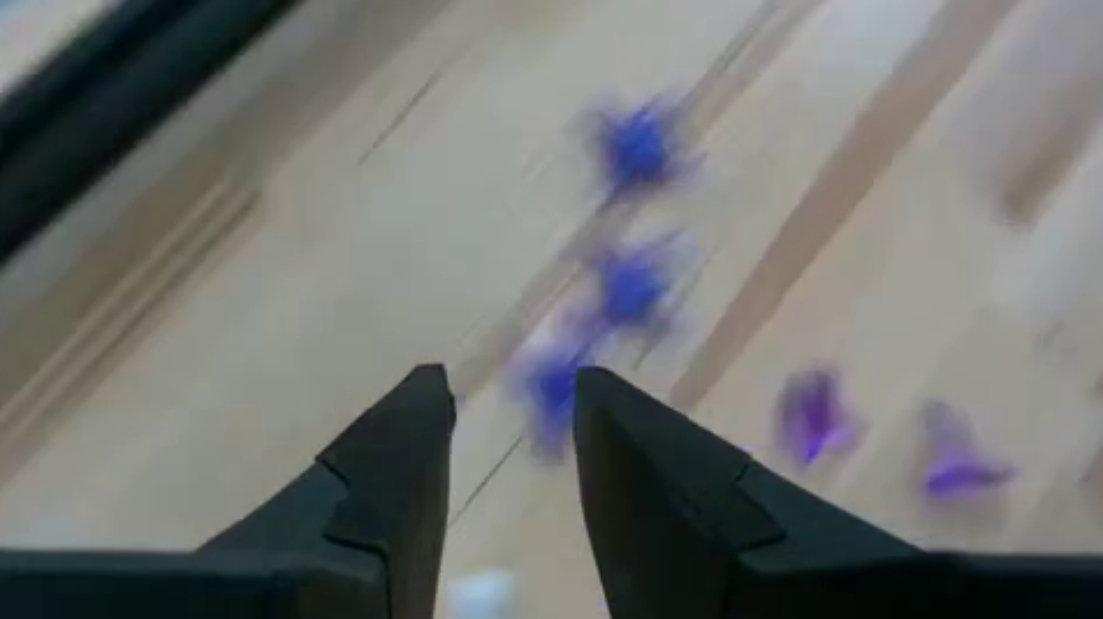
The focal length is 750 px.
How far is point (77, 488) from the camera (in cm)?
15.8
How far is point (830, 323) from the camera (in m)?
0.196
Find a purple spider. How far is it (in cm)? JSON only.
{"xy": [814, 420], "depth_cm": 19.1}
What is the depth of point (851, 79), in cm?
20.8
